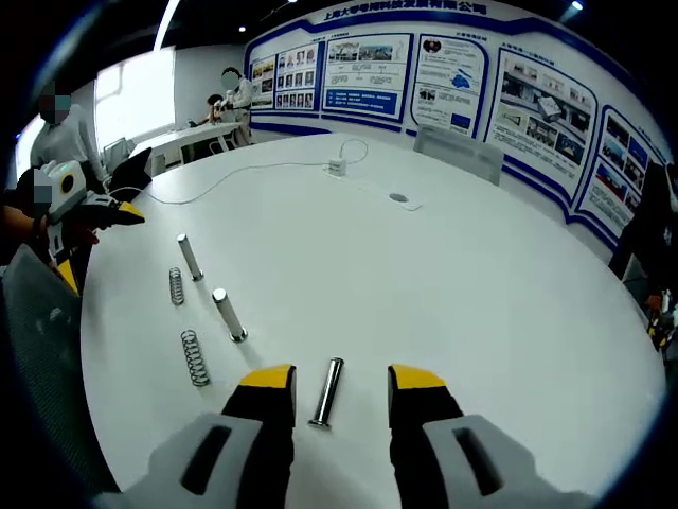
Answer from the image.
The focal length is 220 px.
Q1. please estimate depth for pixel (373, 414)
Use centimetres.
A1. 14.0cm

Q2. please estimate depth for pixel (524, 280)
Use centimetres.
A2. 27.5cm

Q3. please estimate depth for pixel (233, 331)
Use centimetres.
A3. 16.6cm

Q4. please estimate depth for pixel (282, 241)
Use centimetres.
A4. 29.2cm

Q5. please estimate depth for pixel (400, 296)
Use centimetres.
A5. 23.5cm

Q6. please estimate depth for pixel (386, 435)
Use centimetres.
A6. 12.6cm

